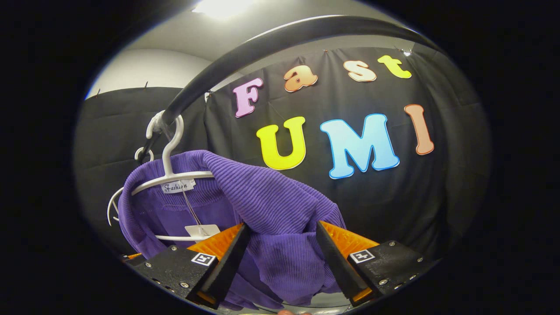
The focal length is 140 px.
Query: what depth is the spot at [249, 178] at
Result: Approximately 0.141 m
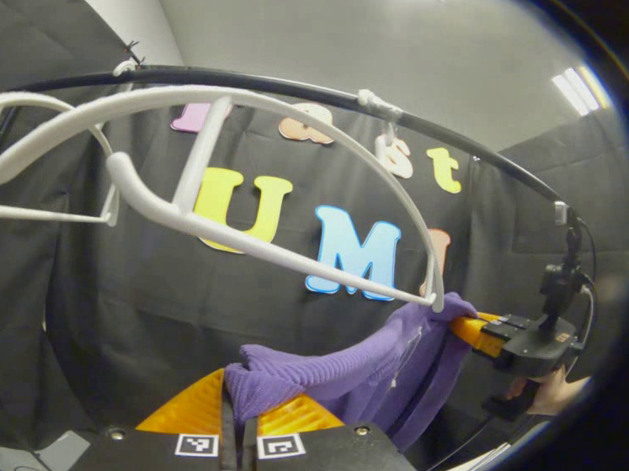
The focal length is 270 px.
Query: what depth is the black rail @ [450, 140] at
Result: Approximately 0.265 m
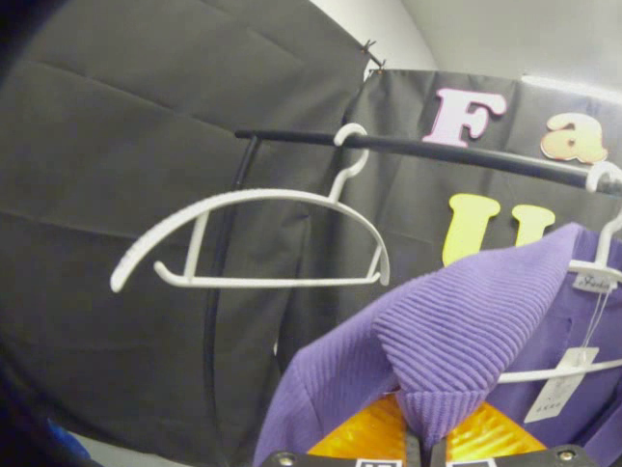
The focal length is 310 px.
Query: what depth is the rail @ [532, 166] at
Result: Approximately 0.200 m
